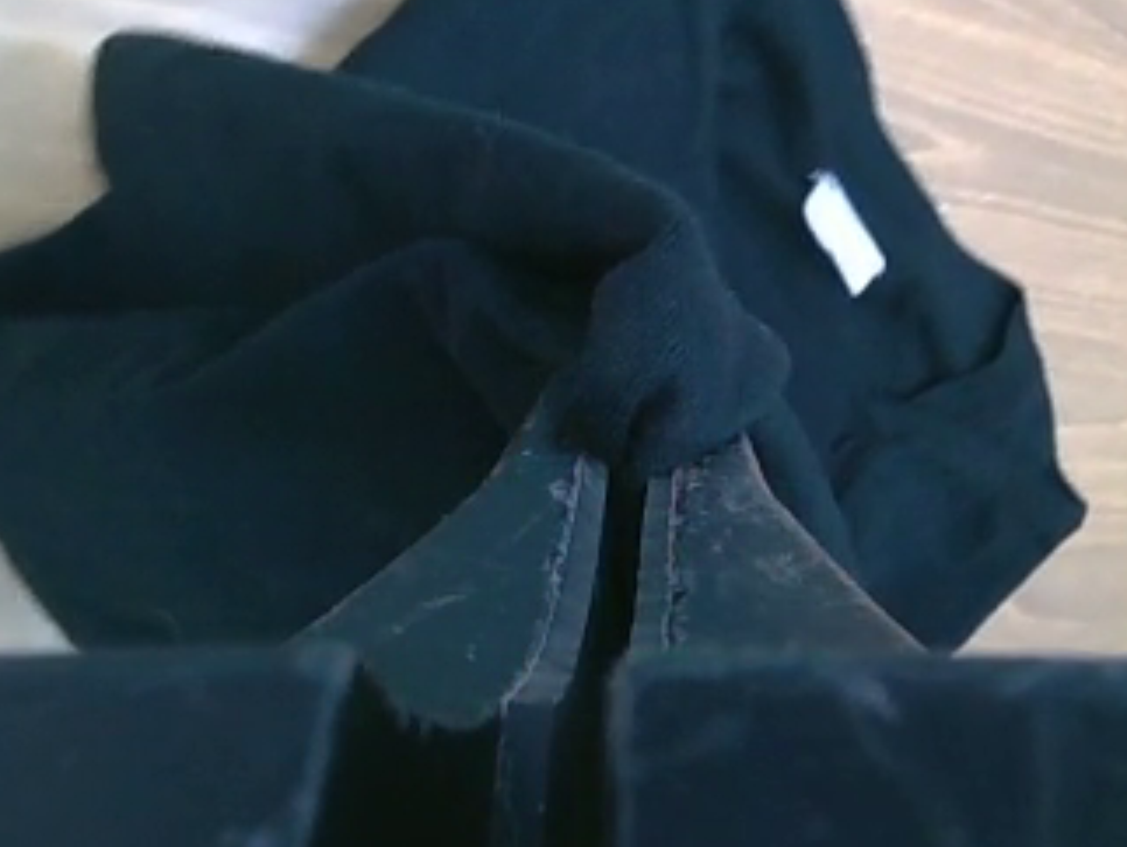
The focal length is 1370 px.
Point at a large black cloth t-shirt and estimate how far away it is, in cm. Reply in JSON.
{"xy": [211, 397], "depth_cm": 26.5}
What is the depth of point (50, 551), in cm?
28.2
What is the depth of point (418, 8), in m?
0.324
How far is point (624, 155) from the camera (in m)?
0.356
